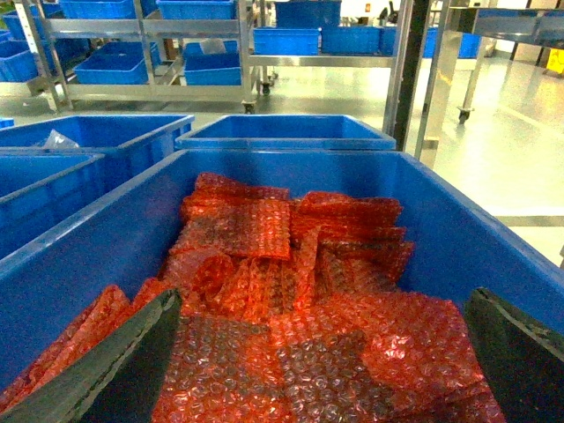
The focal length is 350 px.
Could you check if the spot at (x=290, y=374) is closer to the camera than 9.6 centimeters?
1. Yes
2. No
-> 2.
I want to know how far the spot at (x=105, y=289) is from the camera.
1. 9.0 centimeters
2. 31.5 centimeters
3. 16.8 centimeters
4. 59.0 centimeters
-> 2.
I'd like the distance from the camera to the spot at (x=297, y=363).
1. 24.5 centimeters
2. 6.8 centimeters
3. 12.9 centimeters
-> 1.
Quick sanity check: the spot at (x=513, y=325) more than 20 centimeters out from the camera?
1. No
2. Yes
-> 1.
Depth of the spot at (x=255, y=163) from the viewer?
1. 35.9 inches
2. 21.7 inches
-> 2.
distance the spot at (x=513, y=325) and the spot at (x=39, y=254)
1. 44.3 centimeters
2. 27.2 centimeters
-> 2.
